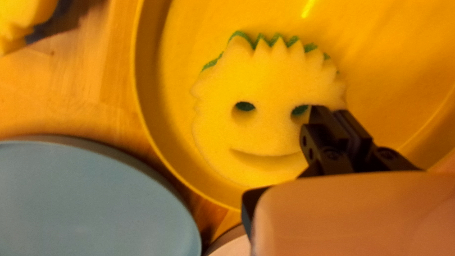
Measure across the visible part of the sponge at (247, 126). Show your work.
Real span ≈ 9.6 cm
Edges: (217, 172), (303, 44)
Apparent span = √((303 - 217)² + (172 - 44)²) = 154 px
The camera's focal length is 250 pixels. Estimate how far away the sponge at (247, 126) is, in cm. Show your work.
Depth = focal length · real span / apparent span = 250 · 9.6 / 154 = 15.6 cm
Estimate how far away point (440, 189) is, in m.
0.07
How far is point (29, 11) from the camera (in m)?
0.12
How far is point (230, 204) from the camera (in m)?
0.22
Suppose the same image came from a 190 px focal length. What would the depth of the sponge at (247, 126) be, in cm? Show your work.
Depth = focal length · real span / apparent span = 190 · 9.6 / 154 = 11.8 cm
